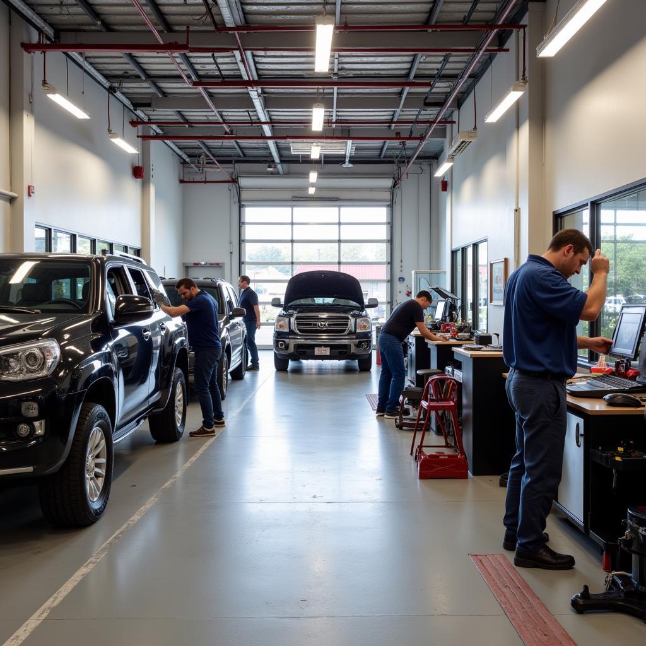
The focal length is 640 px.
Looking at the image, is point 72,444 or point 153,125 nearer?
point 72,444

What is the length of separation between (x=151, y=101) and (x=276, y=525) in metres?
12.2

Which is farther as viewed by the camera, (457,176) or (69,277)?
(457,176)

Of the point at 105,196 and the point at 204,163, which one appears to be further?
the point at 204,163

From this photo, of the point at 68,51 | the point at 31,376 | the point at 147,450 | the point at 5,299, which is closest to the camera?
the point at 31,376

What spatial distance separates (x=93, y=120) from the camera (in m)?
12.6

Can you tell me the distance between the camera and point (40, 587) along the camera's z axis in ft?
10.7

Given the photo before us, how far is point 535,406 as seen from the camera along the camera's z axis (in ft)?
11.2

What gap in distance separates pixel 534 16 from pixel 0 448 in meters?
8.95

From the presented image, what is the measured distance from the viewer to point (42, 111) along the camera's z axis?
1036 centimetres

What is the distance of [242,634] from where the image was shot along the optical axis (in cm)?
278

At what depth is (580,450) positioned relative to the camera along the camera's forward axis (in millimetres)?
3703

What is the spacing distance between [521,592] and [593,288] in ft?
5.27

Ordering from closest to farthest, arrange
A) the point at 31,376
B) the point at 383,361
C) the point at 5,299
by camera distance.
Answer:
the point at 31,376
the point at 5,299
the point at 383,361

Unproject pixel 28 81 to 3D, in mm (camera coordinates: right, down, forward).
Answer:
(-4455, -3654, 9656)

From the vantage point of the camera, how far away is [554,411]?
11.2 feet

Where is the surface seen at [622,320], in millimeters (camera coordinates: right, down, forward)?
(2016, -15, 4305)

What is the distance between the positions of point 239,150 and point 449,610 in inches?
675

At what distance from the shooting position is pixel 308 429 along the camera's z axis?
733cm

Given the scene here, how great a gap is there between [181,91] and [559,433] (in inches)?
488

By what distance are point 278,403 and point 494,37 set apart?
6.91m

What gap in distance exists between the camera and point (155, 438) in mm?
6645

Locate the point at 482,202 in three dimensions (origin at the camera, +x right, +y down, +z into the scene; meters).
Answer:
(3.14, -2.37, 12.59)
